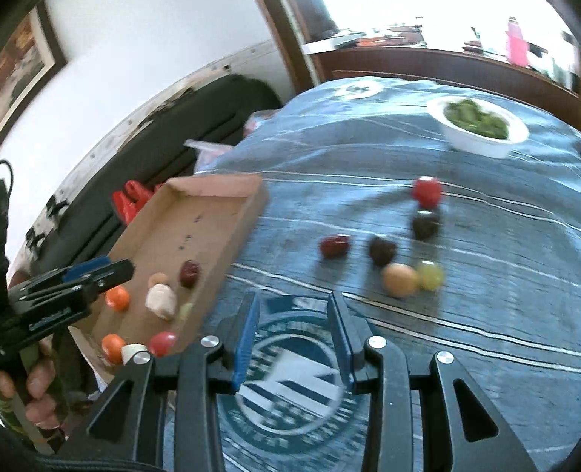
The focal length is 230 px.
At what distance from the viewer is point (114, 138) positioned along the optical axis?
0.95 m

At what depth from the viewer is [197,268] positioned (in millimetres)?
242

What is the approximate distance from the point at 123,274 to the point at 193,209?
0.647 ft

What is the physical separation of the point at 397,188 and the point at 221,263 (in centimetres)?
20.5

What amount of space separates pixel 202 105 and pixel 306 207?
1.08 metres

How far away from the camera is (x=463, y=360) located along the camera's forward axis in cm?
11.3

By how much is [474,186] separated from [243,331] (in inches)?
10.79

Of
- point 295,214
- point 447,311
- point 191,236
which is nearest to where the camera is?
point 447,311

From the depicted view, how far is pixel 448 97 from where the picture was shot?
247 millimetres

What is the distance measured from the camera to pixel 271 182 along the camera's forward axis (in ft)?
1.09

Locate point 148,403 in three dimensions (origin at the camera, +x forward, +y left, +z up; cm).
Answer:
(4.6, 4.3, -5.0)

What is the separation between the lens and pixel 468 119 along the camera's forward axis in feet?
0.69

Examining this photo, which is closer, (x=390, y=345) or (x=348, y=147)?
(x=390, y=345)

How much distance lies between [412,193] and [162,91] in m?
1.40

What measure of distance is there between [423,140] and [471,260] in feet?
0.68

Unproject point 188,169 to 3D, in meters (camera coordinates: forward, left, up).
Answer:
(1.033, 0.498, 0.325)

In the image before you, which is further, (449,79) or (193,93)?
(193,93)

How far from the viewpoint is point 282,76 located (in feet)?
4.32

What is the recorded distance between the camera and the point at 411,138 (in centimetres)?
29.3

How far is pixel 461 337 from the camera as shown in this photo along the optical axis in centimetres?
12.5

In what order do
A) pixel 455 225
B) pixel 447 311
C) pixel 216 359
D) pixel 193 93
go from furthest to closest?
pixel 193 93 > pixel 455 225 > pixel 447 311 > pixel 216 359

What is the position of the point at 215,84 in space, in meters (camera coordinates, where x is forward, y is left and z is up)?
(1.025, 0.407, 0.828)
